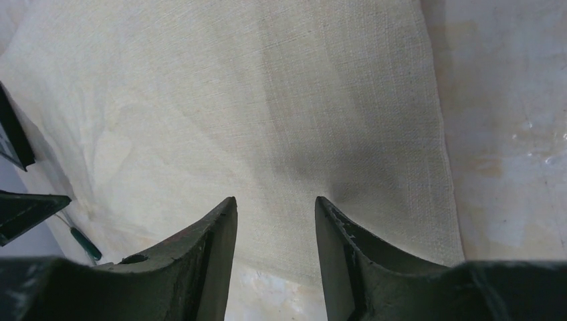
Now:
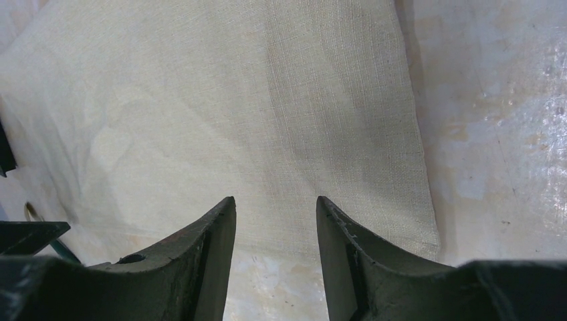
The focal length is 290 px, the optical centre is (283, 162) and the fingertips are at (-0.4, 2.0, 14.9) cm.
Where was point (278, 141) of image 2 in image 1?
[280, 158]
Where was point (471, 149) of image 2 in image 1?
[506, 188]
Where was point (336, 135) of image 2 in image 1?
[345, 156]
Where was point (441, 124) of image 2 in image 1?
[469, 155]
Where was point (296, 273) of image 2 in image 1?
[302, 294]
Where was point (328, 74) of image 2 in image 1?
[334, 85]
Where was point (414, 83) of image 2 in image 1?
[439, 104]
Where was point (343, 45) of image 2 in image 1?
[352, 50]
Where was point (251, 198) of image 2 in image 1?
[255, 215]
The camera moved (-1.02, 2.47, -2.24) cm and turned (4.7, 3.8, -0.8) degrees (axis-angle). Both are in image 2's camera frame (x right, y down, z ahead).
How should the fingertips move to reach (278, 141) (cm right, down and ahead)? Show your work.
Match in image 1: (280, 158)
Lens distortion: small
Corrected for the turn = (280, 158) rotated by (-4.7, -3.8, 0.8) degrees = (261, 182)
Shift in y = 182 − 141 = 41 px
Pixels from centre = 182 − 162 = 20 px
Depth = (focal length × move down − pixels from centre × move ahead) ÷ shift = (290 × 2.47 − 20 × (-2.24)) ÷ 41 = (716.3 − (-44.8)) ÷ 41 = 761.1 ÷ 41 = 18.6 cm
Right of the camera = (x − centre x) × depth ÷ focal length = (278 − 283) × 18.6 ÷ 290 = -0.3 cm
Down from the camera = (y − centre y) × depth ÷ focal length = (141 − 162) × 18.6 ÷ 290 = -1.3 cm
From the fingertips = (right, down, depth) − fingertips = (-0.3, -1.3, 18.6) − (-0.4, 2.0, 14.9) = (0.1, -3.3, 3.7) cm
Between the fingers? no
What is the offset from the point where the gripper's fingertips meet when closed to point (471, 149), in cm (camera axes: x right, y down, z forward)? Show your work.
Match in image 1: (506, 188)
Lens distortion: small
Corrected for the turn = (506, 188) rotated by (-4.7, -3.8, 0.8) degrees = (478, 213)
Shift in y = 213 − 149 = 64 px
Pixels from centre = 213 − 162 = 51 px
Depth = (focal length × move down − pixels from centre × move ahead) ÷ shift = (290 × 2.47 − 51 × (-2.24)) ÷ 64 = (716.3 − (-114.24)) ÷ 64 = 830.54 ÷ 64 = 13.0 cm
Right of the camera = (x − centre x) × depth ÷ focal length = (471 − 283) × 13.0 ÷ 290 = 8.4 cm
Down from the camera = (y − centre y) × depth ÷ focal length = (149 − 162) × 13.0 ÷ 290 = -0.6 cm
From the fingertips = (right, down, depth) − fingertips = (8.4, -0.6, 13.0) − (-0.4, 2.0, 14.9) = (8.8, -2.6, -1.9) cm
Between the fingers? no
